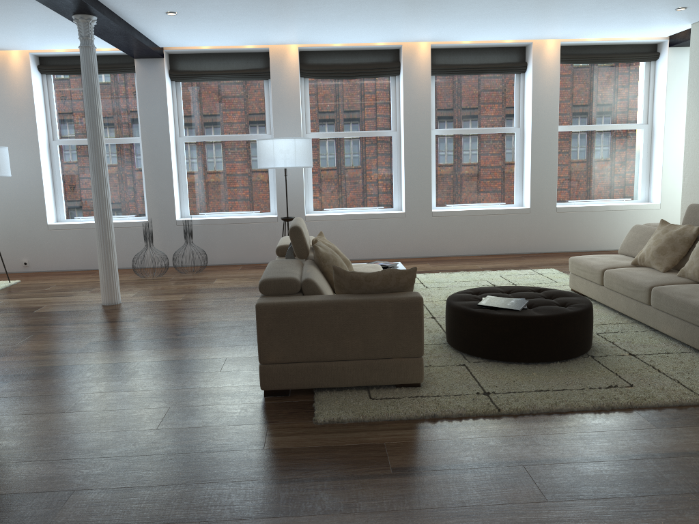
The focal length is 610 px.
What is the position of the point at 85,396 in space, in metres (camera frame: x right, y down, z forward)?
(-1.65, 0.84, 3.78)

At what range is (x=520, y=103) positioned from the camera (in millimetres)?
8945

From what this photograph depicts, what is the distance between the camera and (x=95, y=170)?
6.12 meters

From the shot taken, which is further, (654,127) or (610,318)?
(654,127)

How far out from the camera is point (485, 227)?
8873mm

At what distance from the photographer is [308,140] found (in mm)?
7518

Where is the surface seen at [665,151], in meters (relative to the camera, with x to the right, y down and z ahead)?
(4.61, -1.61, 8.84)

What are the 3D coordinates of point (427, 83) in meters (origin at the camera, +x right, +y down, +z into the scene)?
(1.10, -2.51, 8.51)

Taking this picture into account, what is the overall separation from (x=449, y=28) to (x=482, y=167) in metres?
2.29

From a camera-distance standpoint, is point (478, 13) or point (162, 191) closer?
point (478, 13)

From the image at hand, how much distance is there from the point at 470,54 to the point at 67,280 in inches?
251

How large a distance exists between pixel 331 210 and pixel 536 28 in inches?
146

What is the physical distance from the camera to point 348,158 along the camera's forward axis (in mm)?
8940

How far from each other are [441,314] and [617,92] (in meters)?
5.64

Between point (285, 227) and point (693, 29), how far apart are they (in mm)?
5705

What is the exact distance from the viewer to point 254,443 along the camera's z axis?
3.06 m

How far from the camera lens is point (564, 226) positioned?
352 inches

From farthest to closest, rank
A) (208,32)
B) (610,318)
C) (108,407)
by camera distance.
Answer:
(208,32) → (610,318) → (108,407)

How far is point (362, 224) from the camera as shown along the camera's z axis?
8762 mm

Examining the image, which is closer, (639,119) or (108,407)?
(108,407)

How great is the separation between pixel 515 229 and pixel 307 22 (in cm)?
420

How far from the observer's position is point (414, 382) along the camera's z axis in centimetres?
368

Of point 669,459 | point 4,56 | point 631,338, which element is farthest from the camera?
point 4,56
